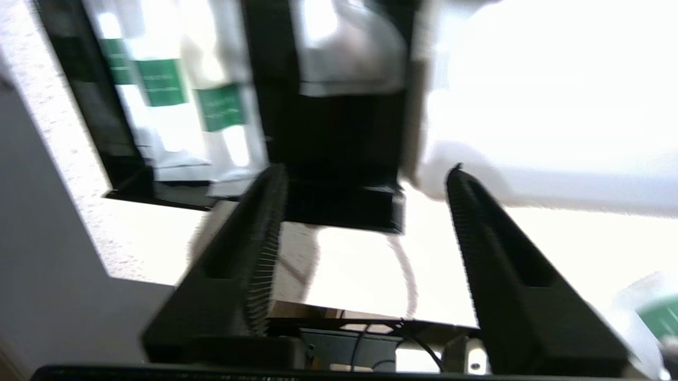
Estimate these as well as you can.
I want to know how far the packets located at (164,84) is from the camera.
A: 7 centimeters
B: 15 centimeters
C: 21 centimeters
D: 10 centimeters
C
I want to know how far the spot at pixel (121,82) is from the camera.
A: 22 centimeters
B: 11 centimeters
A
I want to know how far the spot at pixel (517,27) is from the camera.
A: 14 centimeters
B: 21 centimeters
B
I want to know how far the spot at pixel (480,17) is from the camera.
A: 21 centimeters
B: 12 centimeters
A
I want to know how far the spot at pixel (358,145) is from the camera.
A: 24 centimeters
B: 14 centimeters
A
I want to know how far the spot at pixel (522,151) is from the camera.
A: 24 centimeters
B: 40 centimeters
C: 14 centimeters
A
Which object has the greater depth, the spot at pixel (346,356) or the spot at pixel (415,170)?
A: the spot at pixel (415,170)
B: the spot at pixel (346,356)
B
